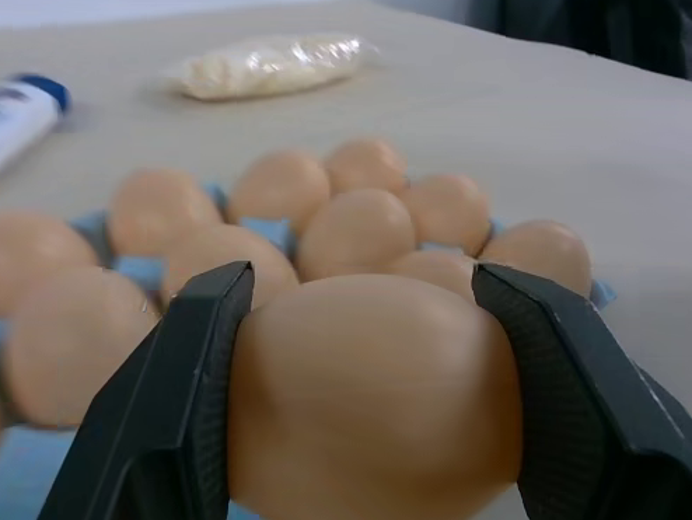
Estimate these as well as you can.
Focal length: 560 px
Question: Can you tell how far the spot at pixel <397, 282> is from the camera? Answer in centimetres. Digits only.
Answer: 8.7

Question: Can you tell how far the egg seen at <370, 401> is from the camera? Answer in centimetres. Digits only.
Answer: 7.3

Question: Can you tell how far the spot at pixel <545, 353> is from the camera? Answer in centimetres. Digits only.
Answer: 7.3

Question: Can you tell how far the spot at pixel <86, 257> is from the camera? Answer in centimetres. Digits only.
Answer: 17.9

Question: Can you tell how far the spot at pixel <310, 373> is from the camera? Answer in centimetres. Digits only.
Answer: 7.5

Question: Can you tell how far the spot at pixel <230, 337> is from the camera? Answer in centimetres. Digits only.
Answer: 8.1

